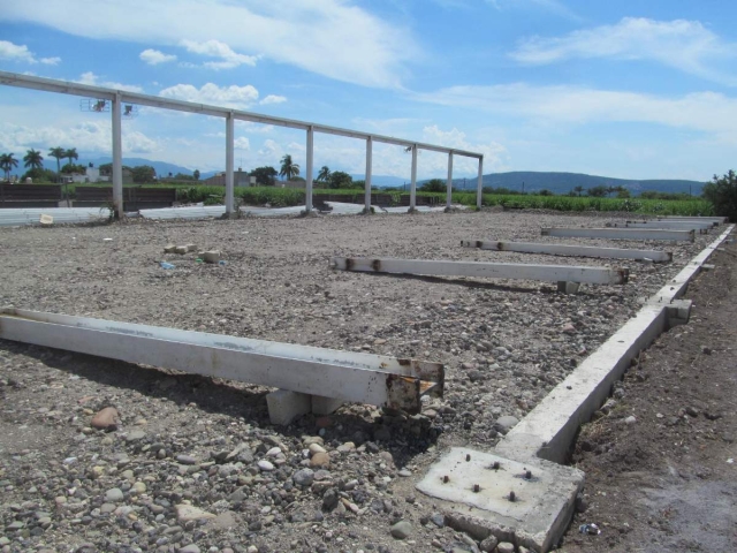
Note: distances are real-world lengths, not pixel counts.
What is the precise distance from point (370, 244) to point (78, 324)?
298 inches

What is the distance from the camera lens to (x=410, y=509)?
7.20 feet

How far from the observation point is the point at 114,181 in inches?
568

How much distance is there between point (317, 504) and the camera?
222cm

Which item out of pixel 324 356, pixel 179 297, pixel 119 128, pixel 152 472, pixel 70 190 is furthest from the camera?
pixel 70 190

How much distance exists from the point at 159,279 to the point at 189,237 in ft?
15.7

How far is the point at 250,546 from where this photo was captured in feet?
6.43

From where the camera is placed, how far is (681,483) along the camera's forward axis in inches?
105

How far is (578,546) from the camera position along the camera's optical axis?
7.13 ft

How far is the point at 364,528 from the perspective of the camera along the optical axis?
209 centimetres

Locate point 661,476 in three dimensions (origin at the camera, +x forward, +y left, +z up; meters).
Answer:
(2.73, -1.32, -0.90)

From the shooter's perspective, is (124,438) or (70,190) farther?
(70,190)

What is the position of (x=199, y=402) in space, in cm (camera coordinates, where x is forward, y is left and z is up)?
(310, 86, -65)

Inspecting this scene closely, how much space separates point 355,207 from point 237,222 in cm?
929

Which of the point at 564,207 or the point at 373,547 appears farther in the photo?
the point at 564,207

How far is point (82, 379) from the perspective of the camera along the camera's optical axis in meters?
3.37

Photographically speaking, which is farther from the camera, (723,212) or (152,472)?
(723,212)

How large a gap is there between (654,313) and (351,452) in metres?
3.76

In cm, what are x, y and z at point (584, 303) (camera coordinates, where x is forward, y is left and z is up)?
(595, -212, -27)

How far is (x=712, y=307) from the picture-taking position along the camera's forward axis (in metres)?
6.69

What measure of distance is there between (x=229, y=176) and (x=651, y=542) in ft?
54.9

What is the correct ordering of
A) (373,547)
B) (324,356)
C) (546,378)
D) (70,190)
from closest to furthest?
(373,547) < (324,356) < (546,378) < (70,190)

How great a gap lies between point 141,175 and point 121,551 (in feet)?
257
